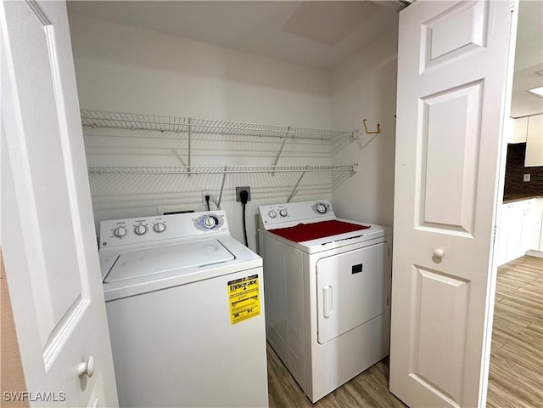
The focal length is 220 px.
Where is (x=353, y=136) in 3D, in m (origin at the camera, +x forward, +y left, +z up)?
(2.08, -0.77, 0.63)

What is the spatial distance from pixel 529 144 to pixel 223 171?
17.4 feet

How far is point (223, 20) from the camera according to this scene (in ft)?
4.97

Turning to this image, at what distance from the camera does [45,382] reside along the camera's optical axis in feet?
1.20

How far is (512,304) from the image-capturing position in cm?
233

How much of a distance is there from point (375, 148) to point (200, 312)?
1.78 m

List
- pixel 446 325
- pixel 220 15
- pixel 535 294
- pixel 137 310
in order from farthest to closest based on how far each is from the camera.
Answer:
pixel 535 294, pixel 220 15, pixel 446 325, pixel 137 310

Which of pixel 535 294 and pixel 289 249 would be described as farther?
pixel 535 294

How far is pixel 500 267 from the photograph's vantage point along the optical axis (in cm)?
321

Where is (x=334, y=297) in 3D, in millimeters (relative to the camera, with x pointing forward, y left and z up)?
(1413, -405, -600)

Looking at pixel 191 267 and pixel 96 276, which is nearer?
pixel 96 276

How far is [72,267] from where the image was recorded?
0.55 m

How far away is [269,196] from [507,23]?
1681 mm

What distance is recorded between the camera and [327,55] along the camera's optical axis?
1.99 m

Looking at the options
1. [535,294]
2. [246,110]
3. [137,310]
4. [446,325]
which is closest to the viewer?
[137,310]

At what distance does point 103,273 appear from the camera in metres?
1.05

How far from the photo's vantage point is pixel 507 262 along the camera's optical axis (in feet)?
11.0

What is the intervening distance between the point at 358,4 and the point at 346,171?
4.07 ft

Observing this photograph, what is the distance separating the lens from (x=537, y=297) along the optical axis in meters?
2.41

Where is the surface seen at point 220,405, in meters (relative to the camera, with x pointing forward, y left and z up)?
(1.13, 0.26, -1.03)

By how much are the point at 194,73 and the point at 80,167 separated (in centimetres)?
141

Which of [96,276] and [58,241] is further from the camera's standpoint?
[96,276]

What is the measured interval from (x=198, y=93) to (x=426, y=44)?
1506 millimetres
